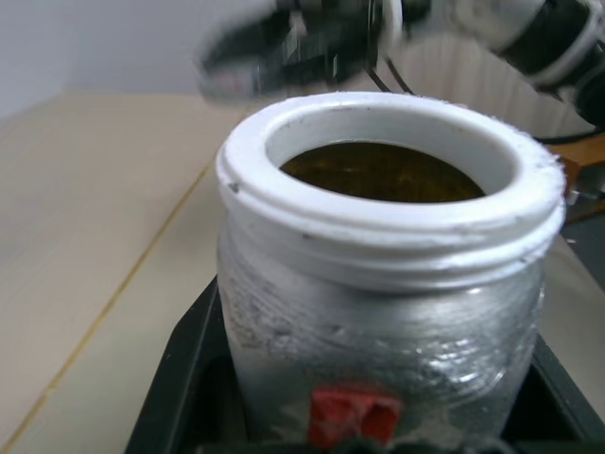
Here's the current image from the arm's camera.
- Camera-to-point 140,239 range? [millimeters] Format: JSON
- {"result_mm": 358}
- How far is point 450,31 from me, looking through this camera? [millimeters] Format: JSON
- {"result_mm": 268}
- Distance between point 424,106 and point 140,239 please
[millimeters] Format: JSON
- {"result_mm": 345}
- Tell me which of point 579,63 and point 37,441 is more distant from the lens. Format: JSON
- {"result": "point 579,63"}
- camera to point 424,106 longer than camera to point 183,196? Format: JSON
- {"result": false}
